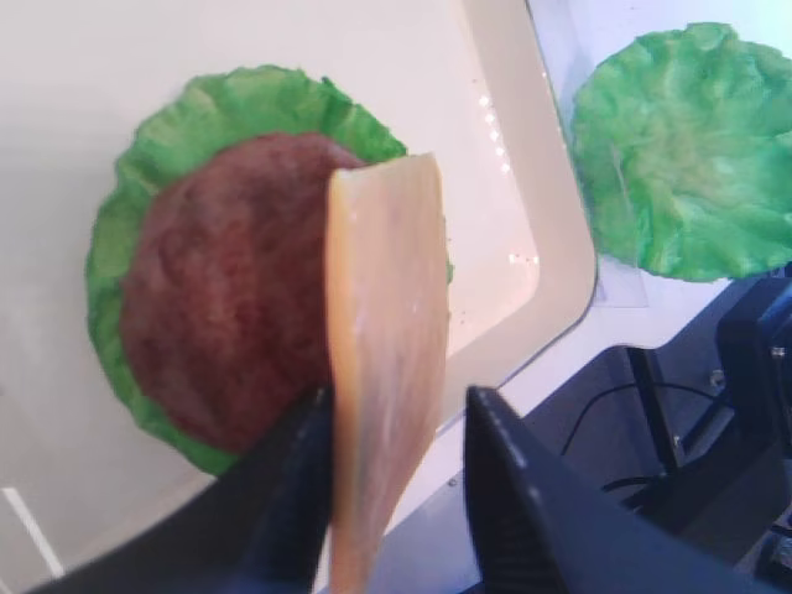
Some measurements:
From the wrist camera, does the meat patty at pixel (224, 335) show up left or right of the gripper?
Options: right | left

left

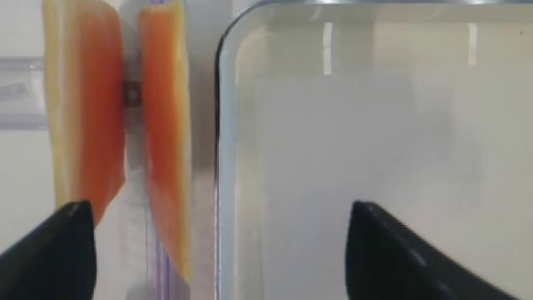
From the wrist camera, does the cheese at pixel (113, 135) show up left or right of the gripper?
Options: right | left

left

